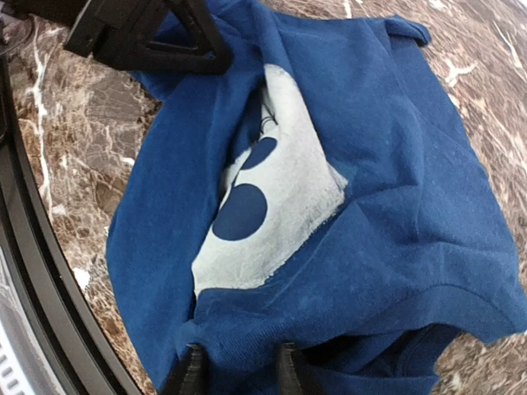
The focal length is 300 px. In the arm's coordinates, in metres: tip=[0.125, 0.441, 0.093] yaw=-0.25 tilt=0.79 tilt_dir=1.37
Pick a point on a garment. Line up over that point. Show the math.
Garment: at (308, 191)
Going straight down, the gripper lands at: (250, 335)
Offset right in the image ≈ 0.031 m
Offset up in the image ≈ 0.072 m
Image right, in the arm's axes = (cos(yaw), sin(yaw)) = (cos(-0.25), sin(-0.25)) = (0.969, -0.247)
Image up, in the arm's axes = (-sin(yaw), cos(yaw)) = (0.247, 0.969)
Move = offset right × image right + offset up × image up = 0.031 × (0.969, -0.247) + 0.072 × (0.247, 0.969) = (0.048, 0.062) m
Target = tip + move = (0.125, 0.441) + (0.048, 0.062) = (0.173, 0.503) m
Distance to move = √(0.048² + 0.062²) = 0.078 m
Lined up before moving (within 0.02 m)? 0.078 ≥ 0.02, so no
